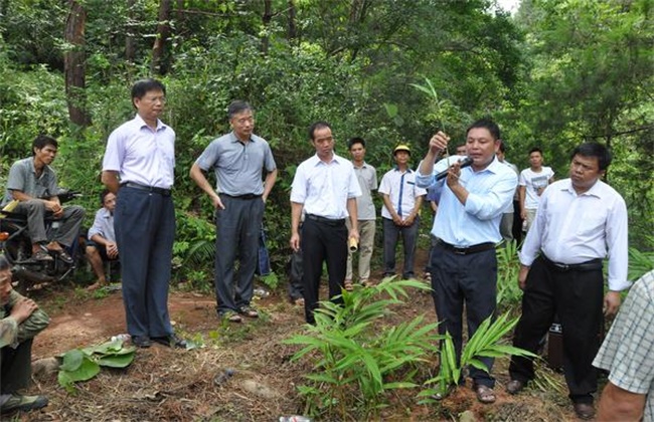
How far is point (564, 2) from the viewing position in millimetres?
14516

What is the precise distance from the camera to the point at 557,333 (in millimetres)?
4645

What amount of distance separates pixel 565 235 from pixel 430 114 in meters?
7.17

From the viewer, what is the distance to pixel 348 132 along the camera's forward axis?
332 inches

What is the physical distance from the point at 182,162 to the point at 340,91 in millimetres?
2494

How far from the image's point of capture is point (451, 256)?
12.8 feet

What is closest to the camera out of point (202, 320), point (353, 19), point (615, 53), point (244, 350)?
point (244, 350)

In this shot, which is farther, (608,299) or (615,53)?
(615,53)

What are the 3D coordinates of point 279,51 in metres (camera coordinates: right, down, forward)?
(-0.68, -2.26, 8.27)

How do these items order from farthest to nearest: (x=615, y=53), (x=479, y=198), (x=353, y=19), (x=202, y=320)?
1. (x=353, y=19)
2. (x=615, y=53)
3. (x=202, y=320)
4. (x=479, y=198)

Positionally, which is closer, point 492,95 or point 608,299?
point 608,299

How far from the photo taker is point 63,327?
5117 millimetres

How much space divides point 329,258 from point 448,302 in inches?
53.4

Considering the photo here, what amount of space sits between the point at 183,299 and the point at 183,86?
3121 millimetres

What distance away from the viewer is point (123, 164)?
4.29 m

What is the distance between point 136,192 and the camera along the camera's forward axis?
4258mm

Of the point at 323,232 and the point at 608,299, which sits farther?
the point at 323,232

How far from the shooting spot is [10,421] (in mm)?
3338

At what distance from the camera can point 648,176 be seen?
775 centimetres

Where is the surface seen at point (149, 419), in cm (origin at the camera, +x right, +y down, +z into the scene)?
(-107, 126, 351)

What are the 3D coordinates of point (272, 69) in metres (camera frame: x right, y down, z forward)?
(-0.74, -1.90, 7.85)

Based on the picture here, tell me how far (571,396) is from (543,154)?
5.63m

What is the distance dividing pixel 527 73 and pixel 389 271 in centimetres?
910
